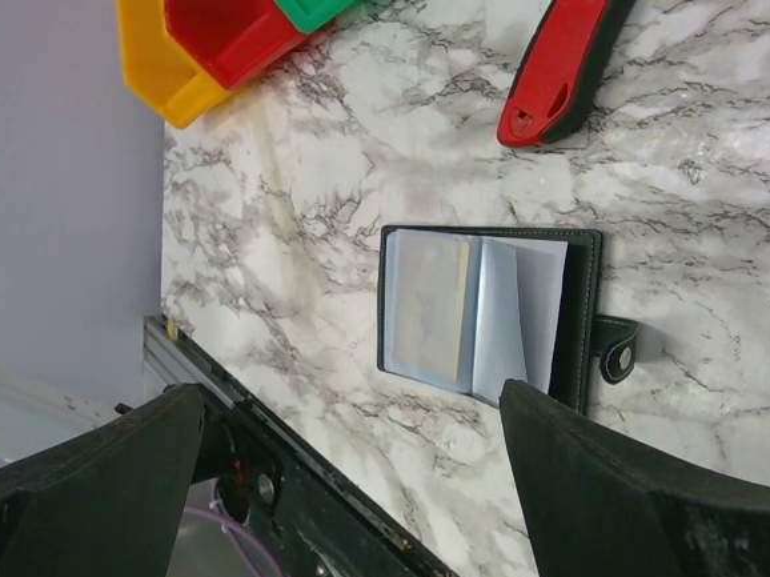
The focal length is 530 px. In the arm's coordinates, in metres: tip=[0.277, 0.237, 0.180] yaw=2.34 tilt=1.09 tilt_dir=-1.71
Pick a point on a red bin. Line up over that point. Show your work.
Red bin: at (236, 39)
Spot straight below the gripper: (612, 339)
Error right in the image ≈ -0.276 m
Error up in the image ≈ 0.217 m
Image right, in the arm's axes = (cos(yaw), sin(yaw)) = (cos(2.34), sin(2.34)) = (-0.696, 0.718)
Image up, in the arm's axes = (-sin(yaw), cos(yaw)) = (-0.718, -0.696)
Move = error right × image right + error up × image up = -0.276 × (-0.696, 0.718) + 0.217 × (-0.718, -0.696) = (0.036, -0.349) m
Goal = tip + move = (0.277, 0.237) + (0.036, -0.349) = (0.313, -0.112) m
Distance to move = √(0.036² + (-0.349)²) = 0.351 m
Already lined up (within 0.02 m)? 0.351 ≥ 0.02, so no
